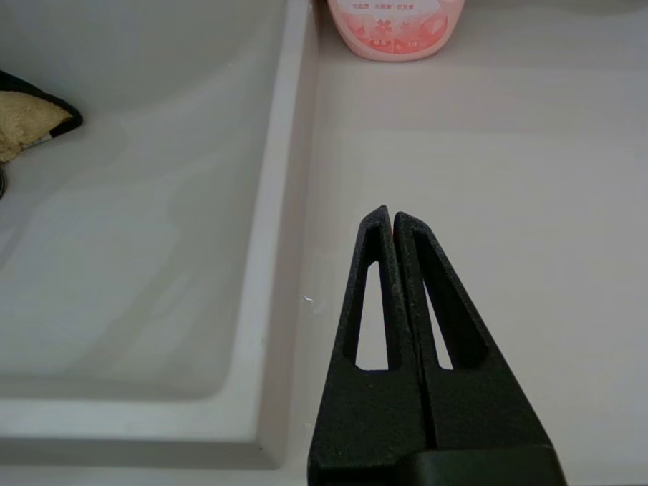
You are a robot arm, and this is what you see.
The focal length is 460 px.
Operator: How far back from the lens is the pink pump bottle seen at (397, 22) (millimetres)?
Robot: About 350 millimetres.
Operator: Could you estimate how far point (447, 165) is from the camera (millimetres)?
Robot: Roughly 324 millimetres from the viewpoint.
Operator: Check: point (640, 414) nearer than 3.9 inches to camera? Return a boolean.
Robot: false
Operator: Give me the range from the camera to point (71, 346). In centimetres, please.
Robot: I'd say 32.9 centimetres.
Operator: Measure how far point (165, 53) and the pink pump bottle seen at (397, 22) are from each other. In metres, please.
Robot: roughly 0.195 metres
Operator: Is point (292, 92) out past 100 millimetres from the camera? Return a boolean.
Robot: true
